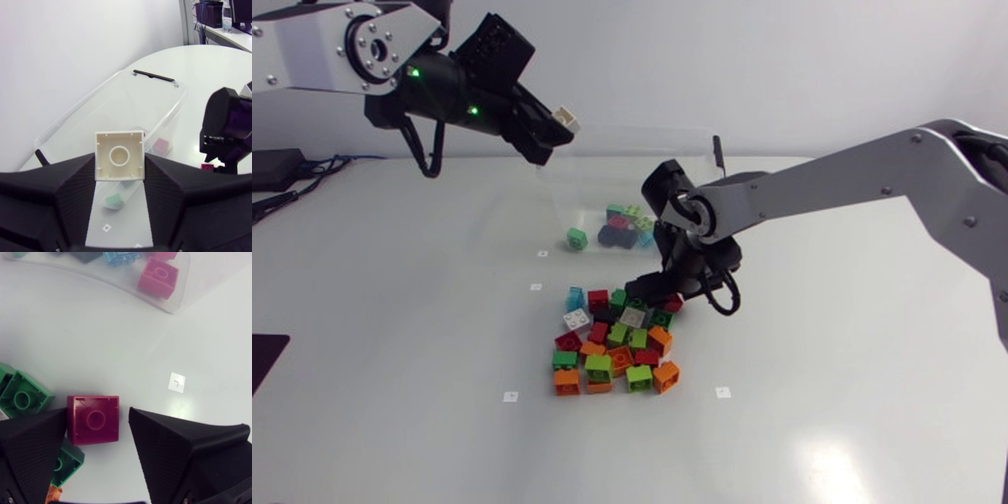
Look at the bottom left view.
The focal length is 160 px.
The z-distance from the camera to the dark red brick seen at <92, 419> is 10.7cm.
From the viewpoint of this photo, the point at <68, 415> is 10.9cm away.
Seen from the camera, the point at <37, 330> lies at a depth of 11.9cm.
